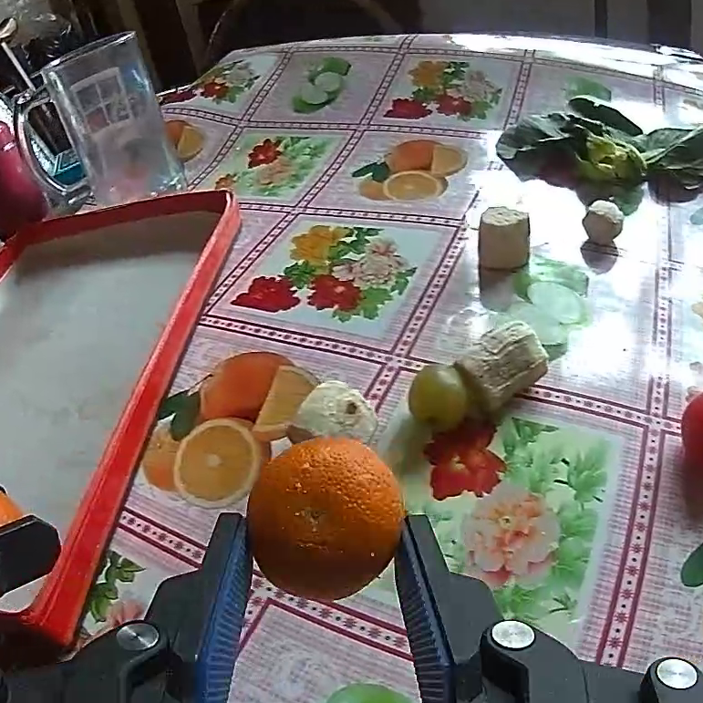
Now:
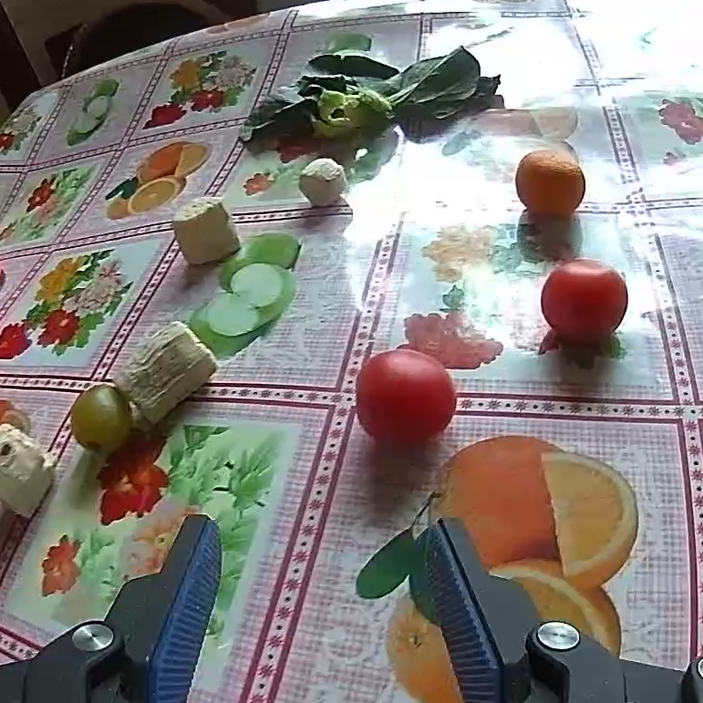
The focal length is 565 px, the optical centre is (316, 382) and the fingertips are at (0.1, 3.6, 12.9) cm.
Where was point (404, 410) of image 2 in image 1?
out of view
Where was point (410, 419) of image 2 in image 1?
out of view
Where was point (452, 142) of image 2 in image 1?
[698, 214]
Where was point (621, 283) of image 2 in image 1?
out of view
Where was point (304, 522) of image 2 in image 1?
[636, 519]
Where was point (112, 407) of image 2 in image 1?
[460, 388]
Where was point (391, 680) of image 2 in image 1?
out of view
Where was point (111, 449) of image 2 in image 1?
[444, 427]
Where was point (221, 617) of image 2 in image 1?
[573, 595]
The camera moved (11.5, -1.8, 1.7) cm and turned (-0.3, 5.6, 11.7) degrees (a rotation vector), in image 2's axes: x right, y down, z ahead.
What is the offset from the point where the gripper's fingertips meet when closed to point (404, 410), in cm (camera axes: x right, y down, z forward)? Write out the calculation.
In image 1: out of view, so can't triangulate
Depth by eye: about 17.2 cm
Right of the camera = (x - centre x) * depth / focal length = (404 - 316) * 17.2 / 565 = 2.7 cm
Down from the camera = (y - centre y) * depth / focal length = (410 - 382) * 17.2 / 565 = 0.9 cm
Offset = (right, down, depth) - fingertips = (2.7, 0.9, 17.2) - (0.1, 3.6, 12.9) = (2.6, -2.7, 4.3) cm
Is that point where the fingertips would close? no
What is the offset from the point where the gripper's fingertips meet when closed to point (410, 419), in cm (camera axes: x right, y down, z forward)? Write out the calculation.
In image 1: out of view, so can't triangulate
Depth by eye: about 17.2 cm
Right of the camera = (x - centre x) * depth / focal length = (410 - 316) * 17.2 / 565 = 2.9 cm
Down from the camera = (y - centre y) * depth / focal length = (419 - 382) * 17.2 / 565 = 1.1 cm
Offset = (right, down, depth) - fingertips = (2.9, 1.1, 17.2) - (0.1, 3.6, 12.9) = (2.8, -2.5, 4.3) cm
Is that point where the fingertips would close? no
